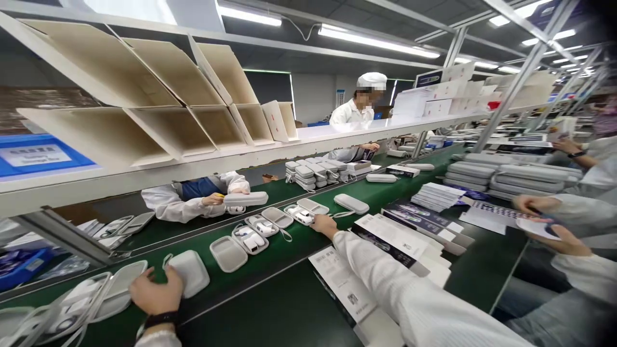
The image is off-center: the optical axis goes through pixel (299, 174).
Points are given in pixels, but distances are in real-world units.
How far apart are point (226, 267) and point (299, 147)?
21.91 inches

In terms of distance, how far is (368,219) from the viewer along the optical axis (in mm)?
525

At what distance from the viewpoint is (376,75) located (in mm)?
967

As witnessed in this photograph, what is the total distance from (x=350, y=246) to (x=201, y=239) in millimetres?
714

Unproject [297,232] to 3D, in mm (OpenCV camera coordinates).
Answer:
(-10, 338, 654)

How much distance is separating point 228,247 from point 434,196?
3.011ft

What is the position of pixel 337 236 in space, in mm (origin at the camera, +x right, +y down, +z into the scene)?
(114, 249, 450)

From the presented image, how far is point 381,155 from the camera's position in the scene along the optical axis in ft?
5.734

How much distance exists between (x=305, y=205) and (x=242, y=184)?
35.4 centimetres

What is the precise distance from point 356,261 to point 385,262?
0.236 feet

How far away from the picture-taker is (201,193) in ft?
2.858

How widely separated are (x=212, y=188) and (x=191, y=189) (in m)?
0.100

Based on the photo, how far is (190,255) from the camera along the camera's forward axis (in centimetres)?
50.5

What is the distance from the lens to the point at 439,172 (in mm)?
1054

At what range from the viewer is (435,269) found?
0.386 metres

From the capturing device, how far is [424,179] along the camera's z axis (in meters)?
1.097

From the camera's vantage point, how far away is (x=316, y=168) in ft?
3.118

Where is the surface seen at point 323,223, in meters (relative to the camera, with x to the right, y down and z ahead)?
(0.092, 0.249, 0.563)
